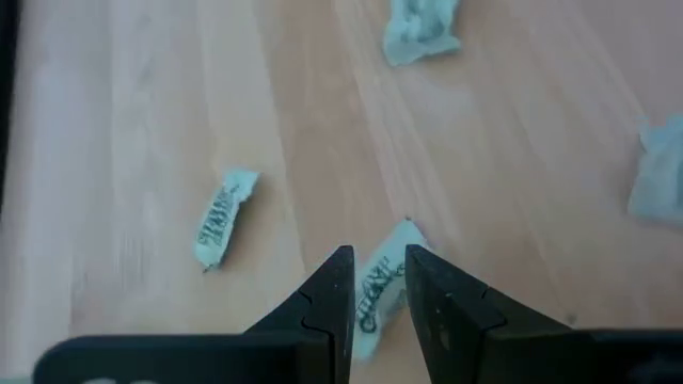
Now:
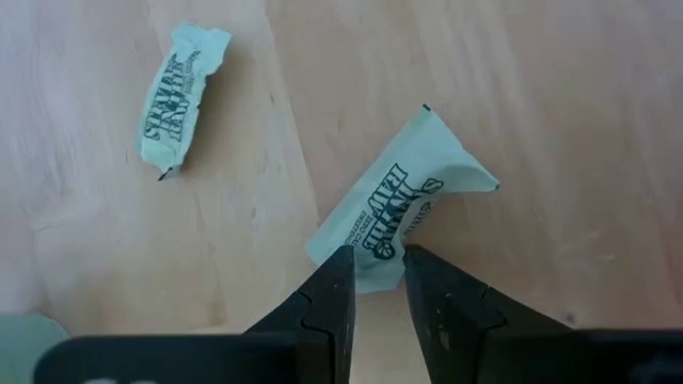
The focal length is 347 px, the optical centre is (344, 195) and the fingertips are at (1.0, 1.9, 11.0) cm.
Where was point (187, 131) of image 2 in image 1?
[225, 238]
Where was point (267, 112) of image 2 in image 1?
[280, 225]
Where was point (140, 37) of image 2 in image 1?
[205, 176]
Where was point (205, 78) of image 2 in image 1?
[239, 203]
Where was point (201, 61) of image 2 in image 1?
[238, 192]
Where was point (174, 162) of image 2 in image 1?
[214, 260]
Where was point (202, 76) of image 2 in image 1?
[238, 202]
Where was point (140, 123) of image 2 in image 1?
[196, 234]
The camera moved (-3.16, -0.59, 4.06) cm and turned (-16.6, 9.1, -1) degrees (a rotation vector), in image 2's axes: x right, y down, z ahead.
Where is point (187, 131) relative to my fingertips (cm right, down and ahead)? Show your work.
Match in image 1: (225, 238)
Lens distortion: small
With the camera's turn undone = (225, 238) rotated by (16.6, -9.1, 1) degrees = (158, 133)
Parallax in x = 158 - 187 = -29 px
Pixels from centre = 158 - 344 = -186 px
Depth = (focal length * move right - pixels from centre * move ahead) / parallax = (347 * (-3.16) - (-186) * 4.06) / (-29) = (-1096.52 - (-755.16)) / (-29) = -341.36 / (-29) = 11.8 cm
Right of the camera = (x - centre x) * depth / focal length = (187 - 344) * 11.8 / 347 = -5.3 cm
Down from the camera = (y - centre y) * depth / focal length = (131 - 195) * 11.8 / 347 = -2.2 cm
Offset = (right, down, depth) - fingertips = (-5.3, -2.2, 11.8) - (1.0, 1.9, 11.0) = (-6.3, -4.1, 0.8) cm
Between the fingers? no
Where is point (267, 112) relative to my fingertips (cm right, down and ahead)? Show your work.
Match in image 1: (280, 225)
Lens distortion: small
With the camera's turn undone = (280, 225) rotated by (16.6, -9.1, 1) degrees = (219, 121)
Parallax in x = 219 - 267 = -48 px
Pixels from centre = 219 - 344 = -125 px
Depth = (focal length * move right - pixels from centre * move ahead) / parallax = (347 * (-3.16) - (-125) * 4.06) / (-48) = (-1096.52 - (-507.5)) / (-48) = -589.02 / (-48) = 12.3 cm
Right of the camera = (x - centre x) * depth / focal length = (267 - 344) * 12.3 / 347 = -2.7 cm
Down from the camera = (y - centre y) * depth / focal length = (112 - 195) * 12.3 / 347 = -2.9 cm
Offset = (right, down, depth) - fingertips = (-2.7, -2.9, 12.3) - (1.0, 1.9, 11.0) = (-3.7, -4.8, 1.3) cm
Between the fingers? no
